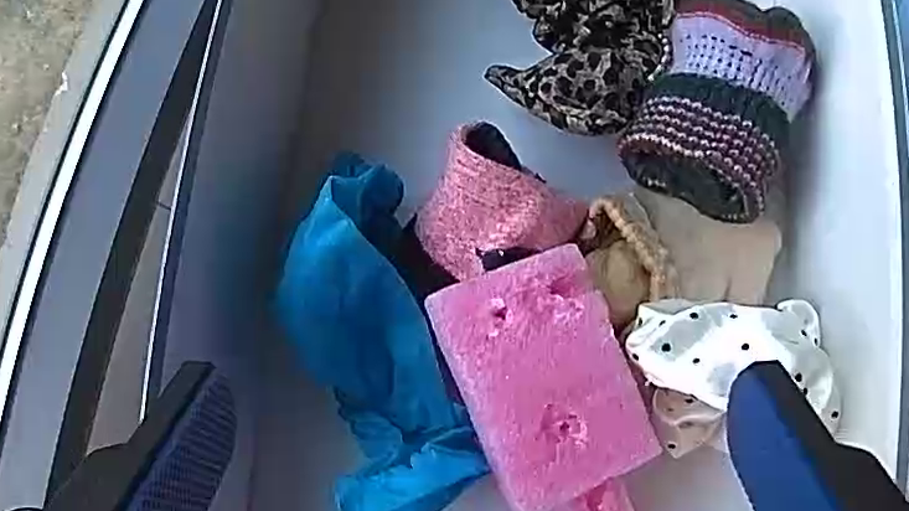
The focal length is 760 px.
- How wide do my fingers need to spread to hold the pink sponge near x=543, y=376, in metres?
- 0.046 m, roughly.
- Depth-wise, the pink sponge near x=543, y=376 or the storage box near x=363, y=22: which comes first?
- The pink sponge is closest.
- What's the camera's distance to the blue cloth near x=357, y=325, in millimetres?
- 227 mm from the camera.
